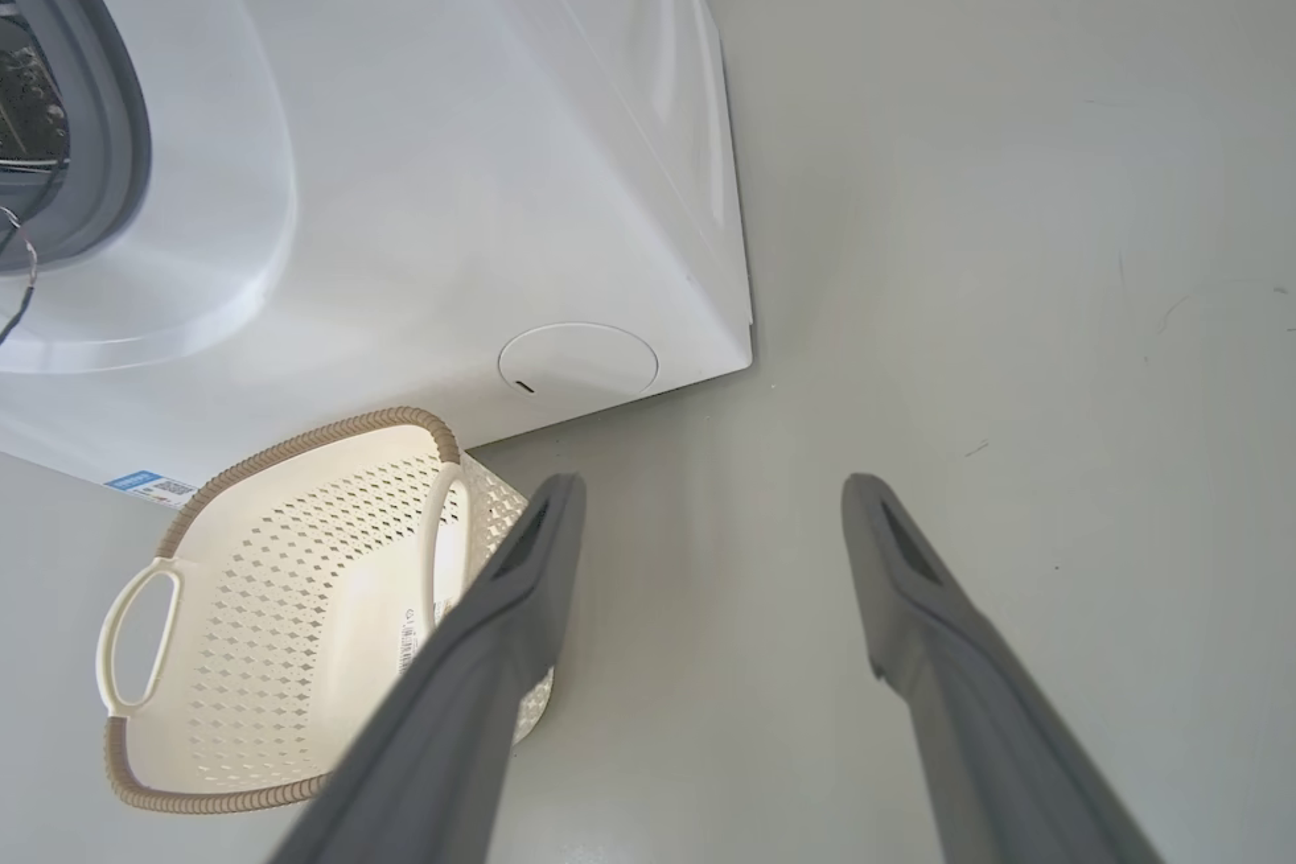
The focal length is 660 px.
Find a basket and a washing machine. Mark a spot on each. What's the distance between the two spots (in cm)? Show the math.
Basket: pixel (313, 564), depth ~ 52.2 cm
Washing machine: pixel (313, 152), depth ~ 27.0 cm
Offset across the image ~ 28.1 cm
Depth offset = 52.2 - 27.0 = 25.2 cm
Distance = sqrt(offset across the image**2 + depth offset**2) = sqrt(28.1**2 + 25.2**2) = 37.7 cm
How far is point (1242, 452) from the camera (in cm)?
30.7
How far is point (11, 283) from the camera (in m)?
0.34
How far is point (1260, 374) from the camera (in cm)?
31.8
